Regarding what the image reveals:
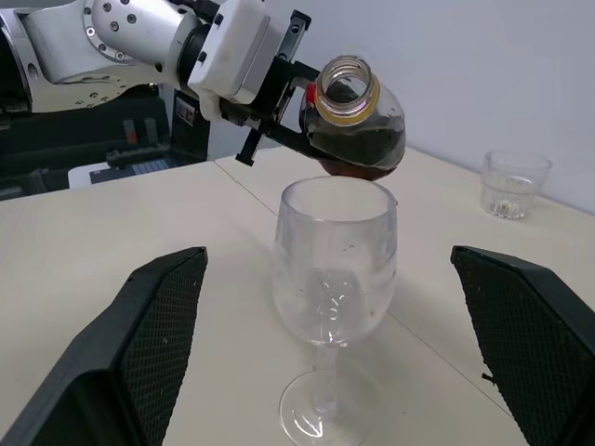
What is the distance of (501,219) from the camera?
1.747 ft

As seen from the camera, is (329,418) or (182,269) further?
(329,418)

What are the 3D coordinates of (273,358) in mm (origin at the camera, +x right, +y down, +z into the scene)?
(-14, 116, 318)

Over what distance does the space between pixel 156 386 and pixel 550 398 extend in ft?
0.23

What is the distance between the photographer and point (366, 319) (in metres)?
0.20

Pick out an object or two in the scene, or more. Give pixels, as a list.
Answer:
- drink (363, 144)

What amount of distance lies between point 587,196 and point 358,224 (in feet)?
1.83

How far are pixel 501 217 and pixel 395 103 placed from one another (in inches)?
16.19

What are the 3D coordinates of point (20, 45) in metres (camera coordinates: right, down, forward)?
(-0.163, -0.110, 0.220)

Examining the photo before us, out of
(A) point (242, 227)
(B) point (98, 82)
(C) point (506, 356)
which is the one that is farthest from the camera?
(A) point (242, 227)

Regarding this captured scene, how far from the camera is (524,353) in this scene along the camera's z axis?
0.07 metres

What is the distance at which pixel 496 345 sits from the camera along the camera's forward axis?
3.20 inches

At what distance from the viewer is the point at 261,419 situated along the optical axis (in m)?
0.27

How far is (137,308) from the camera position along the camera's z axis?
6.6cm

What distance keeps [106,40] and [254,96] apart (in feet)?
0.36

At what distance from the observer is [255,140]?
0.26 metres

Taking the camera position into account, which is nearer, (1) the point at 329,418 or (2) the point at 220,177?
(1) the point at 329,418

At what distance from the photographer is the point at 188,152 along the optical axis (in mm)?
962
